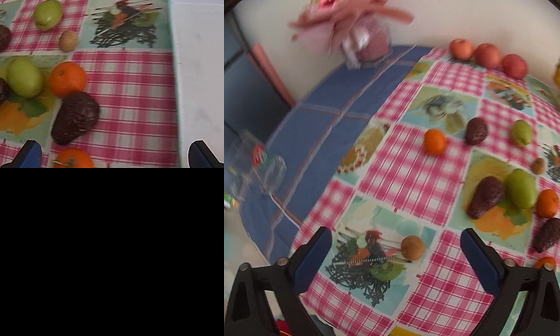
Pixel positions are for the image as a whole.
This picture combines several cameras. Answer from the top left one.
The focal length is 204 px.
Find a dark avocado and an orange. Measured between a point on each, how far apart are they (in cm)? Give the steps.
Dark avocado: at (76, 117), depth ≈ 17.2 cm
Orange: at (74, 167), depth ≈ 15.3 cm
Gap across the image ≈ 3.8 cm
Depth gap = 17.2 − 15.3 = 1.9 cm
Straight-line distance = √(gap across the image² + depth gap²) = √(3.8² + 1.9²) = 4.2 cm
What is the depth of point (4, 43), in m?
0.255
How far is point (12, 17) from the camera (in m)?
0.297
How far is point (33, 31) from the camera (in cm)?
27.2
